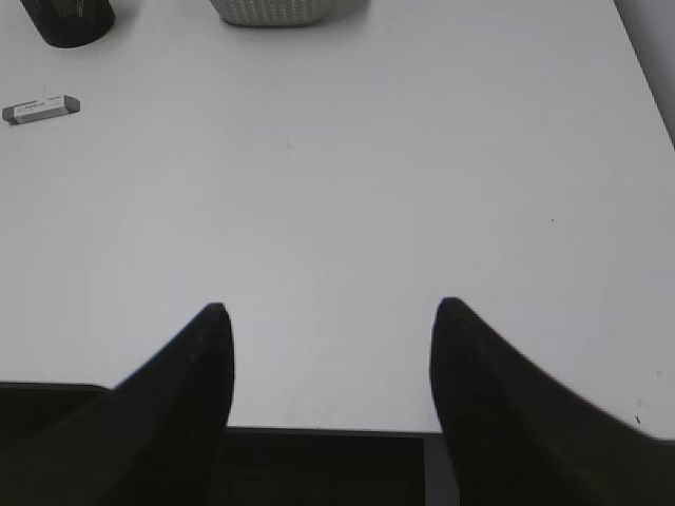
Relative to my fingers, the eraser near (x=57, y=105) is on my left.
